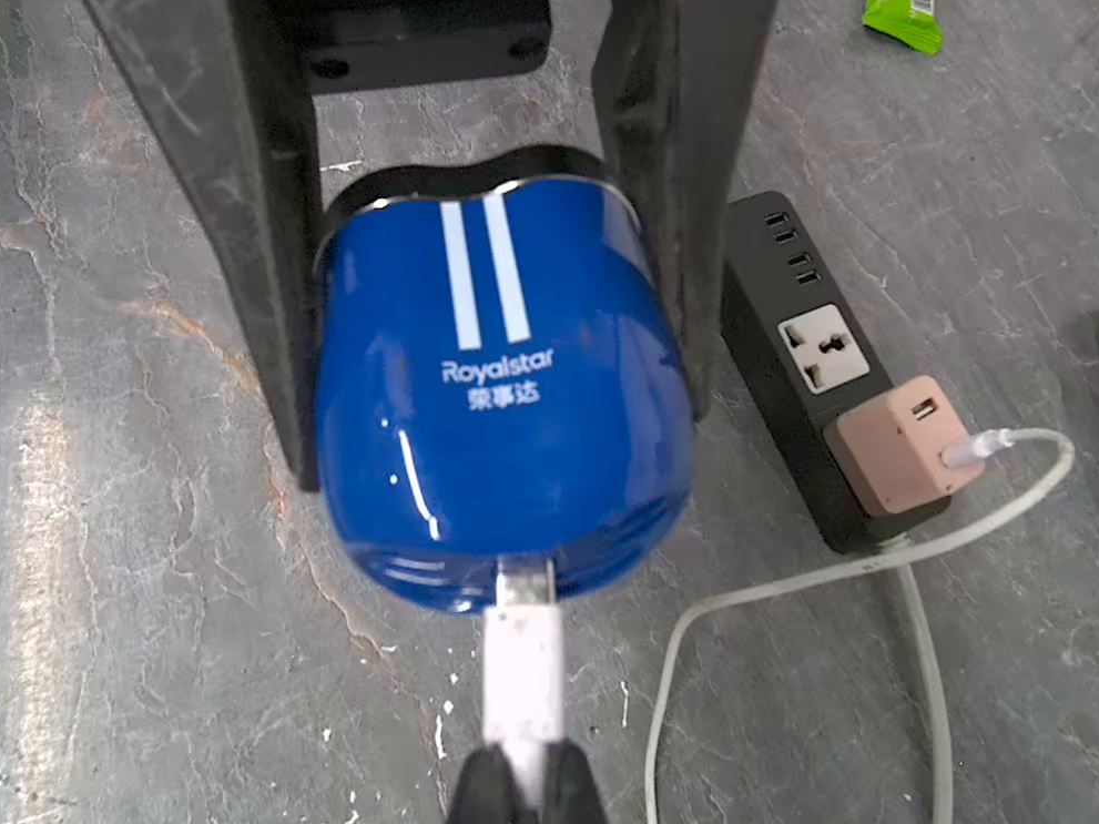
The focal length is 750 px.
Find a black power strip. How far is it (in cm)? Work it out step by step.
Position in the image: (804, 355)
Endpoints: (754, 399), (868, 342)
Size in pixels = sqrt((868 - 754)^2 + (399 - 342)^2) = 127 px
Physical size: about 5.7 cm
Depth = focal length * physical size / size in pixels = 750 * 5.7 / 127 = 33.7 cm
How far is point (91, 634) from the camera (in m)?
0.27
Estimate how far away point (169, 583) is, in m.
0.28
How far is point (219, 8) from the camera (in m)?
0.10
